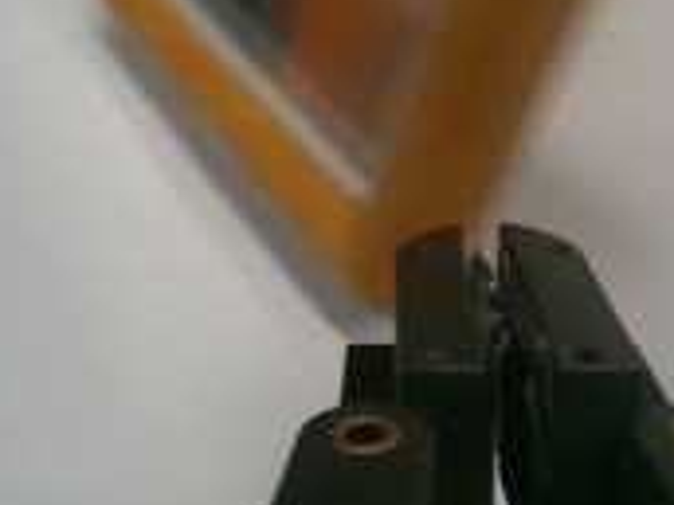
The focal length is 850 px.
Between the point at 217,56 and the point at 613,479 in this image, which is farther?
the point at 217,56

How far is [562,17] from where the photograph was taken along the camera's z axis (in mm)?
123

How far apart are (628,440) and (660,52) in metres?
0.153

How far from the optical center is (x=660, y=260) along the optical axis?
0.535 ft

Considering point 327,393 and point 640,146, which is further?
point 640,146

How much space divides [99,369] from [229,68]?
0.068 metres

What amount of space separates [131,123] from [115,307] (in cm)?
5.3

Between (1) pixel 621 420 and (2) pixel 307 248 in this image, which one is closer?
(1) pixel 621 420

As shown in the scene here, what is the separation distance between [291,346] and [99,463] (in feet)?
0.128

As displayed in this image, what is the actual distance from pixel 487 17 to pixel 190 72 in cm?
8.4

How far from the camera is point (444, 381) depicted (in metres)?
0.074

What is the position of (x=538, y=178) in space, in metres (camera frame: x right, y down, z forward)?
(0.043, -0.016, 0.179)

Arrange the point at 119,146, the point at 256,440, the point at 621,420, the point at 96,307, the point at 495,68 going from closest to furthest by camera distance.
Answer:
the point at 621,420 → the point at 495,68 → the point at 256,440 → the point at 96,307 → the point at 119,146

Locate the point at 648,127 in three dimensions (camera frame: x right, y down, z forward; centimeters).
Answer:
(7.0, -2.8, 18.4)

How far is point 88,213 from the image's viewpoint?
0.626 ft

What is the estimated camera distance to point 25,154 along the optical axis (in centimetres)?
20.3

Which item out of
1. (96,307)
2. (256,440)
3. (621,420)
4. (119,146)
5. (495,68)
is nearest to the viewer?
(621,420)

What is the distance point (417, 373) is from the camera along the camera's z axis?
75mm

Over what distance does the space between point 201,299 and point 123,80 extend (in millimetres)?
73

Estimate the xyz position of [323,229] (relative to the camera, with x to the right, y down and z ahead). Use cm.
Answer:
(-0.2, -0.4, 15.7)

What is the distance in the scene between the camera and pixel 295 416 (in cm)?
15.3

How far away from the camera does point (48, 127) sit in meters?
0.208

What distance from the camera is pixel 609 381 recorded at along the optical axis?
0.071 metres
